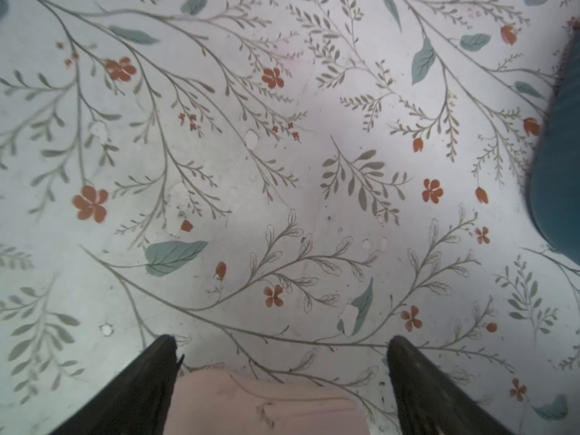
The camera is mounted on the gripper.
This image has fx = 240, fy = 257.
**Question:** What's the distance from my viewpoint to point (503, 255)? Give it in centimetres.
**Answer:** Point (503, 255) sits about 17.6 cm away.

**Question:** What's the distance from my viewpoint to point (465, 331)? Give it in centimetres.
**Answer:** Point (465, 331) sits about 16.2 cm away.

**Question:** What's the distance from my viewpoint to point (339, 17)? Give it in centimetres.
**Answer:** Point (339, 17) sits about 17.6 cm away.

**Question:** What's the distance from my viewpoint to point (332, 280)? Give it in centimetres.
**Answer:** Point (332, 280) sits about 14.9 cm away.

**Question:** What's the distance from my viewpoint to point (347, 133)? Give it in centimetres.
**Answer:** Point (347, 133) sits about 16.4 cm away.

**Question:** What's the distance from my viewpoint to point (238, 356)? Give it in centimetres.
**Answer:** Point (238, 356) sits about 13.3 cm away.

